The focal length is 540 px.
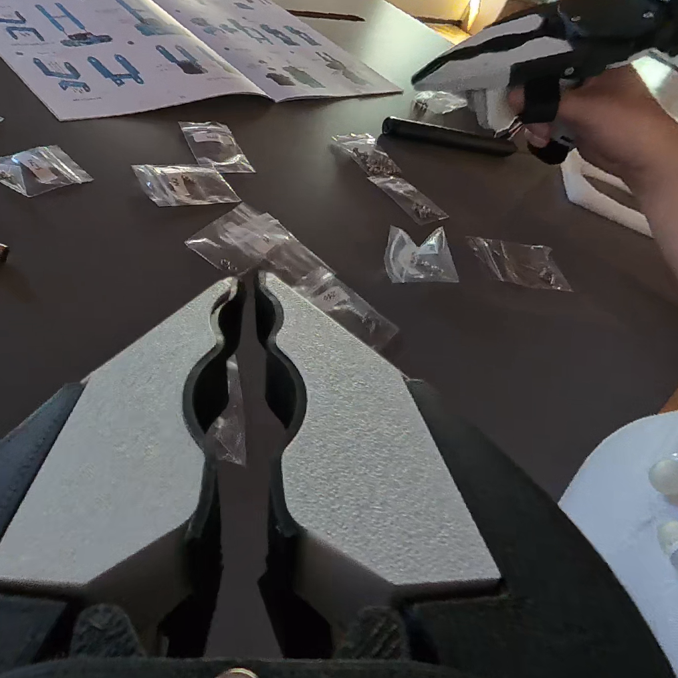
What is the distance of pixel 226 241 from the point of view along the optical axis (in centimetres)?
31.5

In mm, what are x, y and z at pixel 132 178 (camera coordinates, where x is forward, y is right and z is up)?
(322, -133, 103)

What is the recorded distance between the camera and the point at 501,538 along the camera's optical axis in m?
0.074

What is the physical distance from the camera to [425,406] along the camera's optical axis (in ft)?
0.309

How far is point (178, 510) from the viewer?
7.1 cm

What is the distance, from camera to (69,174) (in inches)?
11.71

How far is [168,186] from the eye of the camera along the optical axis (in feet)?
1.059

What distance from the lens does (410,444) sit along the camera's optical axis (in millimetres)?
86

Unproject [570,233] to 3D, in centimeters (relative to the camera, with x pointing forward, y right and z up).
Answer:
(51.6, 19.8, 9.6)

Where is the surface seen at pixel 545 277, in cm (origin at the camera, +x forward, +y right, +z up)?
(43.9, 15.0, 4.8)

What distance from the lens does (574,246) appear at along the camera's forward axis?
0.502 meters

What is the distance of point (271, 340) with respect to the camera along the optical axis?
0.106m
